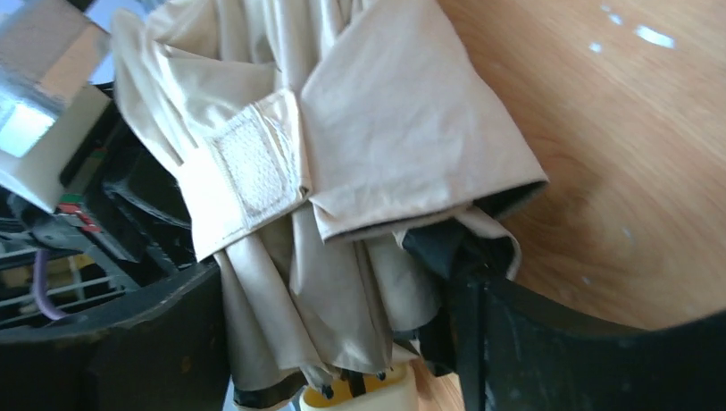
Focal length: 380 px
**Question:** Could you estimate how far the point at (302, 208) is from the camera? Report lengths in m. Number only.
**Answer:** 0.106

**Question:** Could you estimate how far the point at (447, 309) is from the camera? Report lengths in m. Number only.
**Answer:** 0.122

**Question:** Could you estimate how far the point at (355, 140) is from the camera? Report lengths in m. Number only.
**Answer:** 0.105

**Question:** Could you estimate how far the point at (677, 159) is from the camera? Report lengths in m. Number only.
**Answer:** 0.094

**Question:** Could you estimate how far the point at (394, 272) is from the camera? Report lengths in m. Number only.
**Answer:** 0.111

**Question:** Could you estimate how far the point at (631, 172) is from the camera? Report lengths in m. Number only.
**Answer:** 0.103

